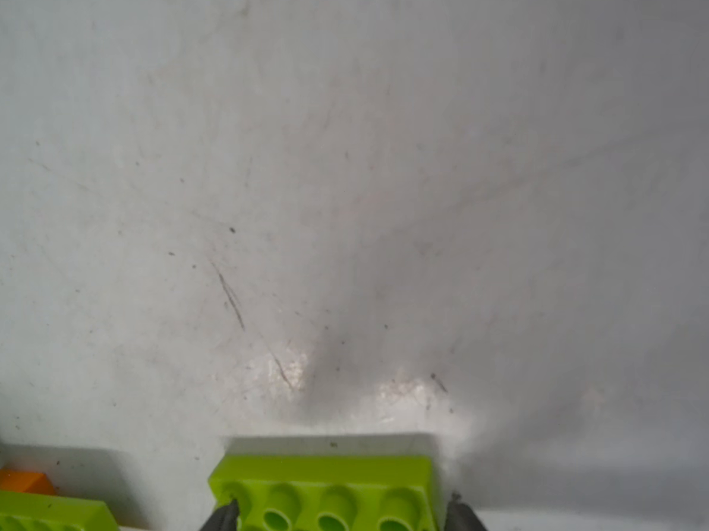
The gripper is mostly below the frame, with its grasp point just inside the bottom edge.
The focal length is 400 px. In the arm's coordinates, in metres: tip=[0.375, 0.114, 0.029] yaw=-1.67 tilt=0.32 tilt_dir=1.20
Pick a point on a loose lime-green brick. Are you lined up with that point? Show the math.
Loose lime-green brick: at (343, 474)
Where the gripper would land: (350, 521)
Gap right in the picture ≈ -0.004 m
Gap up in the picture ≈ 0.008 m
Picture right, in the arm's axes = (cos(yaw), sin(yaw)) = (cos(-1.67), sin(-1.67)) = (-0.099, -0.995)
Picture up, in the arm's axes = (-sin(yaw), cos(yaw)) = (0.995, -0.099)
Move = gap right × picture right + gap up × picture up = -0.004 × (-0.099, -0.995) + 0.008 × (0.995, -0.099) = (0.008, 0.003) m
New position = tip + move = (0.375, 0.114) + (0.008, 0.003) = (0.383, 0.117) m
Distance to move = √(0.008² + 0.003²) = 0.009 m
Lined up (within 0.02 m)? 0.009 < 0.02, so yes
